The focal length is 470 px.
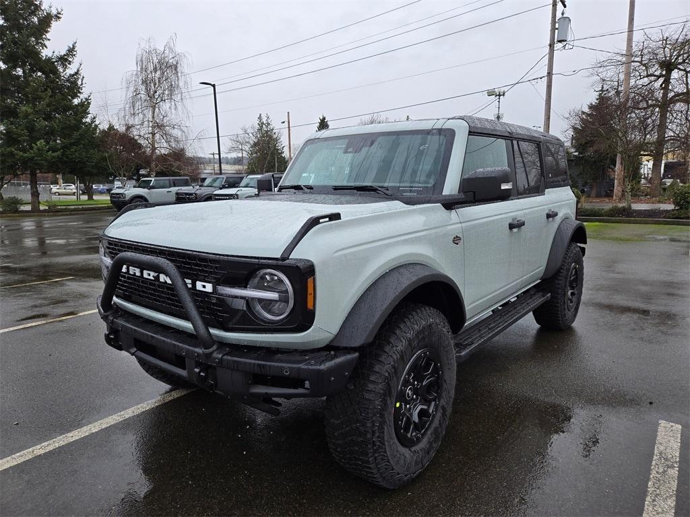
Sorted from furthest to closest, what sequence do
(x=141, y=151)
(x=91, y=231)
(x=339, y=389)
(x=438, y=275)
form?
(x=141, y=151) > (x=91, y=231) > (x=438, y=275) > (x=339, y=389)

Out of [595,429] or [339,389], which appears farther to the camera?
[595,429]

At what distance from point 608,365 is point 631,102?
1719 cm

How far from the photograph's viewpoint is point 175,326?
248cm

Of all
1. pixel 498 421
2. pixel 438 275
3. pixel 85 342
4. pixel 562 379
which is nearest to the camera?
pixel 438 275

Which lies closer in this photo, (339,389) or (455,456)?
(339,389)

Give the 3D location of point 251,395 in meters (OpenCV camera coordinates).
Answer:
(-0.42, 0.62, 2.12)

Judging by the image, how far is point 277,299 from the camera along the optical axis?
82.4 inches

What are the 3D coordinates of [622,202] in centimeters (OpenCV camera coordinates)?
(1376, -276, 2331)

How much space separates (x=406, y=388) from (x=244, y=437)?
1.20 metres

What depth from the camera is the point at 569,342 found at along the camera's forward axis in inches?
188

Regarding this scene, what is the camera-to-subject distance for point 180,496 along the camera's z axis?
8.04ft

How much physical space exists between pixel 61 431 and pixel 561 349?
4.26 meters

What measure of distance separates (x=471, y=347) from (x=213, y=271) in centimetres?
175

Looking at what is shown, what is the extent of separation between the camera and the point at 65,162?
25.2 m

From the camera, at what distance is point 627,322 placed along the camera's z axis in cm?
536

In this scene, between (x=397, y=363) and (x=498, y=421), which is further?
(x=498, y=421)

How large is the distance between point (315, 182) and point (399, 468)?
7.23 ft

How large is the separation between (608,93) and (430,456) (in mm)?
22929

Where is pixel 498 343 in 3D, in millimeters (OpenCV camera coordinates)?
(1569, 869, 4789)

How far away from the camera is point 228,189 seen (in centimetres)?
2006

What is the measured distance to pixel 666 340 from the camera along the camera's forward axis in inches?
188

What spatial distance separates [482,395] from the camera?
357 cm
